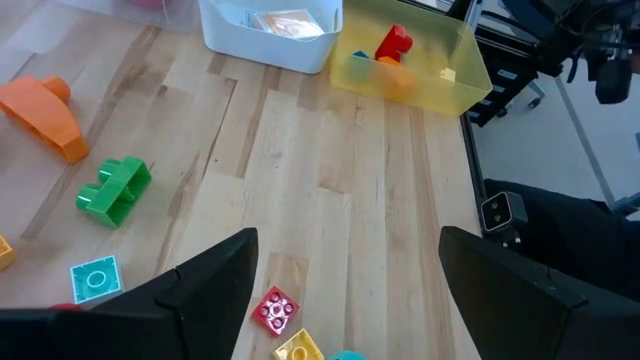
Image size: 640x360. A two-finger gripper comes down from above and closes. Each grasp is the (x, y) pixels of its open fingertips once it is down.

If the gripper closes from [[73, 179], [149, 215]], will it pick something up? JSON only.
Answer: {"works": true}

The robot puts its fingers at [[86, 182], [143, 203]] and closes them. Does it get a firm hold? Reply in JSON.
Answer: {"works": true}

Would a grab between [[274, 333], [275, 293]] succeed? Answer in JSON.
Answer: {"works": false, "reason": "too_narrow"}

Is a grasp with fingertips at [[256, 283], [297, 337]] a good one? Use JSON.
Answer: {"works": true}

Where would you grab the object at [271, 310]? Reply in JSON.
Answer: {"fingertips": [[252, 294], [295, 331]]}

